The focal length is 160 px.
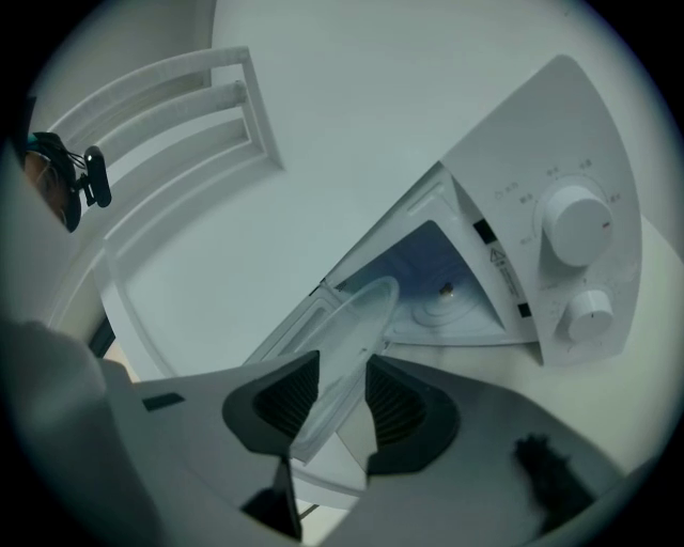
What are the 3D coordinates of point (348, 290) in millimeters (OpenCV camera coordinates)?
(12, 37, 373)

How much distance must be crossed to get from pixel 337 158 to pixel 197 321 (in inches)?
29.31

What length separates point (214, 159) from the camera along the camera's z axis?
0.615m

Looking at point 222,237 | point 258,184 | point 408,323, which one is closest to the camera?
point 408,323

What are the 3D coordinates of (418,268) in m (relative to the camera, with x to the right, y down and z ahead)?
(0.226, -0.016, 0.462)

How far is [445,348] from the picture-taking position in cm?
24.4

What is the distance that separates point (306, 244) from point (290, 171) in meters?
0.394

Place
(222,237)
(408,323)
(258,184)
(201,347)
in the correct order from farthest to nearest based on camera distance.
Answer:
(258,184) → (222,237) → (201,347) → (408,323)

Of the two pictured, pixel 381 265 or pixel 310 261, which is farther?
pixel 310 261

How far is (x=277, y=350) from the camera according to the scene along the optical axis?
0.279 meters

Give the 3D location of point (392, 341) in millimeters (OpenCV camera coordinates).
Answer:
(113, 155, 348)

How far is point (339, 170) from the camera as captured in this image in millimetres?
522

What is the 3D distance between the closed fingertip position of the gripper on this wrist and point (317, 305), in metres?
0.237

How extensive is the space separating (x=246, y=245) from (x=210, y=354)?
417 mm

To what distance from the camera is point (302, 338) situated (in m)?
0.310

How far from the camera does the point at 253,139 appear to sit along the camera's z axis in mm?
686

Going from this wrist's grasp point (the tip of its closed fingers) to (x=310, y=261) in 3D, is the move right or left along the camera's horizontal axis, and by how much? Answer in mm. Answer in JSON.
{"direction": "left", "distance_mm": 126}

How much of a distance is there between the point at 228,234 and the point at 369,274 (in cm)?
56.5

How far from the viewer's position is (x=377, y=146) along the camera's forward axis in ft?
1.241

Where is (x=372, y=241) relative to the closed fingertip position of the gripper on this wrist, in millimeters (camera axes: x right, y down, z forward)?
(41, -91, 83)

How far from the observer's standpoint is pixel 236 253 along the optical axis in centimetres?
54.7

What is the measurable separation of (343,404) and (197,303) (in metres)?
0.565

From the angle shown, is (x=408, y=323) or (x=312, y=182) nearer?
(x=408, y=323)

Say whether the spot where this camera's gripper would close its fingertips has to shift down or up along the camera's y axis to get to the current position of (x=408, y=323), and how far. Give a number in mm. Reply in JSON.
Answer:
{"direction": "down", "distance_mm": 57}

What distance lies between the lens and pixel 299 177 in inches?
26.82

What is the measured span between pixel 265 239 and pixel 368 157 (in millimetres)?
475

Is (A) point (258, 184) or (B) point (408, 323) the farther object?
(A) point (258, 184)
